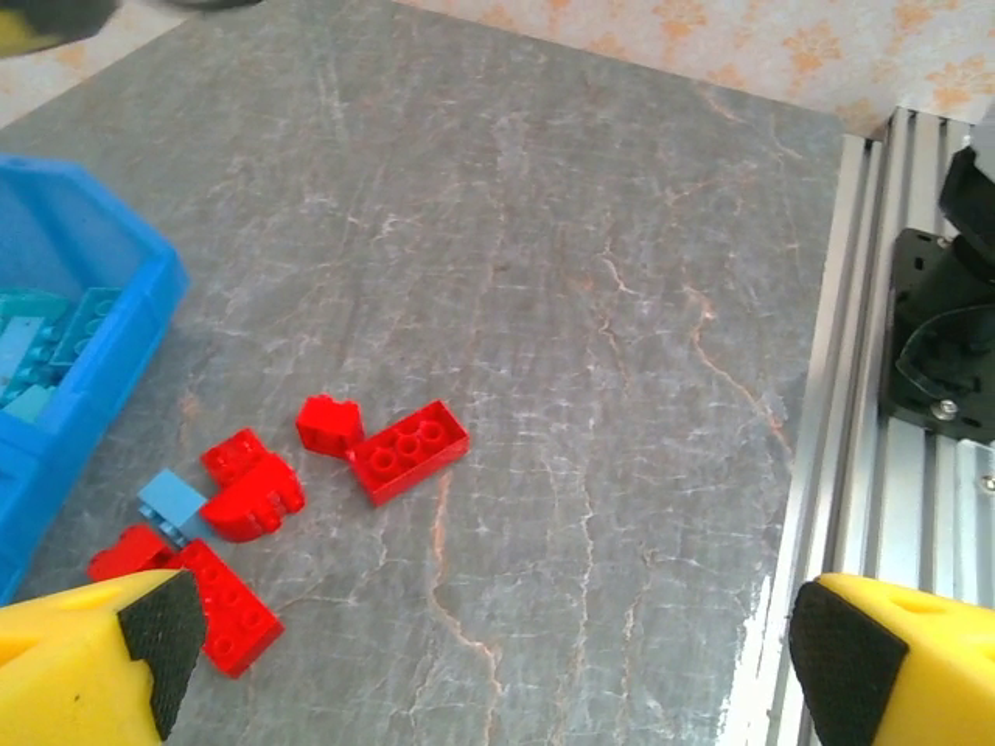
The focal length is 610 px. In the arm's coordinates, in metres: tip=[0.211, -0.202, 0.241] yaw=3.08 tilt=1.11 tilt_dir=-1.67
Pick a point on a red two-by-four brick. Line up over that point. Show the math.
Red two-by-four brick: pixel (408, 451)
Where the gripper would land: below the picture
Error right in the picture ~ -0.037 m
Error up in the picture ~ 0.150 m
Picture right, in the arm's axes = (cos(yaw), sin(yaw)) = (cos(3.08), sin(3.08)) = (-0.998, 0.062)
Picture up, in the arm's axes = (-sin(yaw), cos(yaw)) = (-0.062, -0.998)
Move = error right * picture right + error up * picture up = -0.037 * (-0.998, 0.062) + 0.150 * (-0.062, -0.998) = (0.028, -0.152) m
New position = tip + move = (0.211, -0.202) + (0.028, -0.152) = (0.239, -0.354) m
Length of the move = sqrt(0.028**2 + (-0.152)**2) = 0.155 m
Lined up before the move (within 0.02 m)? 0.155 >= 0.02, so no
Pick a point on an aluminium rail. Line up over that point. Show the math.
Aluminium rail: pixel (848, 404)
Where the gripper would land: below the picture
Error right in the picture ~ 0.252 m
Error up in the picture ~ 0.203 m
Picture right, in the arm's axes = (cos(yaw), sin(yaw)) = (cos(3.08), sin(3.08)) = (-0.998, 0.062)
Picture up, in the arm's axes = (-sin(yaw), cos(yaw)) = (-0.062, -0.998)
Move = error right * picture right + error up * picture up = 0.252 * (-0.998, 0.062) + 0.203 * (-0.062, -0.998) = (-0.264, -0.187) m
New position = tip + move = (0.211, -0.202) + (-0.264, -0.187) = (-0.053, -0.389) m
Length of the move = sqrt((-0.264)**2 + (-0.187)**2) = 0.324 m
Lined up before the move (within 0.02 m)? 0.324 >= 0.02, so no
